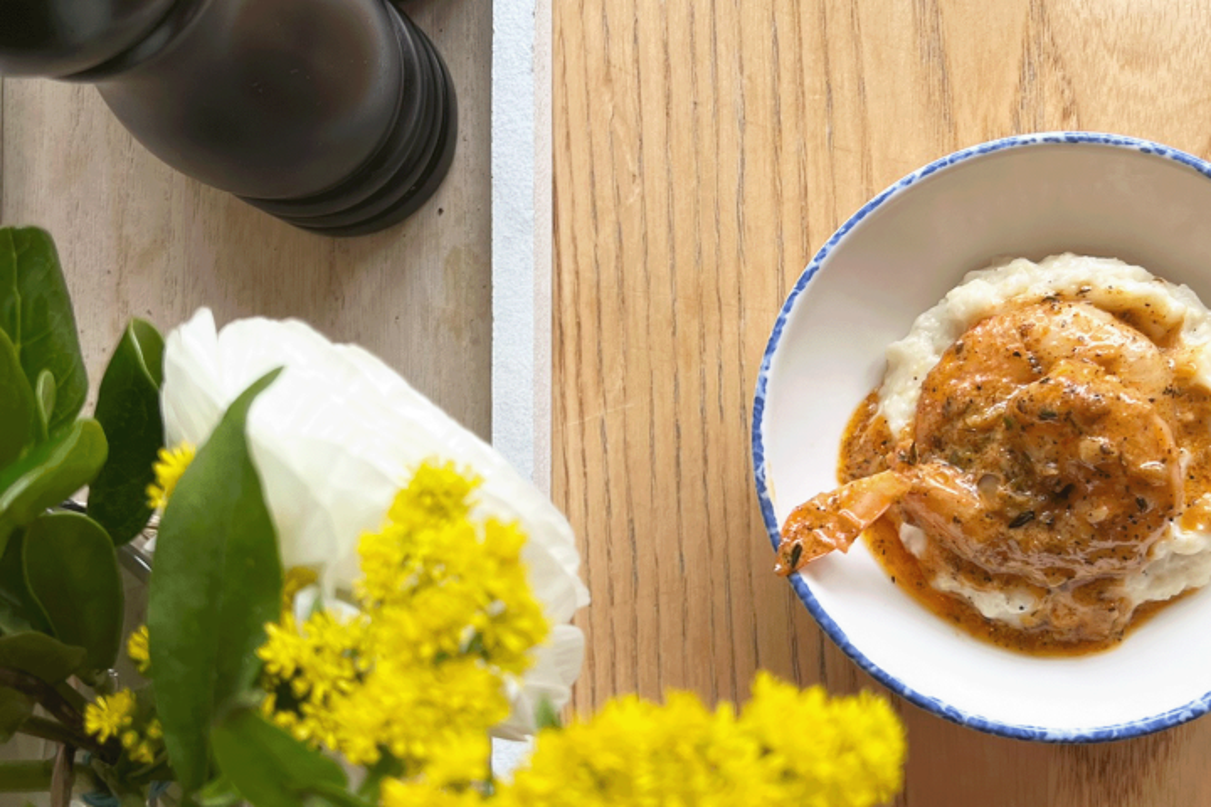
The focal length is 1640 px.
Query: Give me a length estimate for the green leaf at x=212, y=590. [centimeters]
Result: 7.3 centimeters
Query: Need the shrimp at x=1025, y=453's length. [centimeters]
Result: 10.4 centimeters
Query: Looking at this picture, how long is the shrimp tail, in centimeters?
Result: 4.0 centimeters
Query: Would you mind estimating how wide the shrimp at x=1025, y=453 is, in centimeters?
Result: 7.0 centimeters
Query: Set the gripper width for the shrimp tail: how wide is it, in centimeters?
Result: 1.5 centimeters
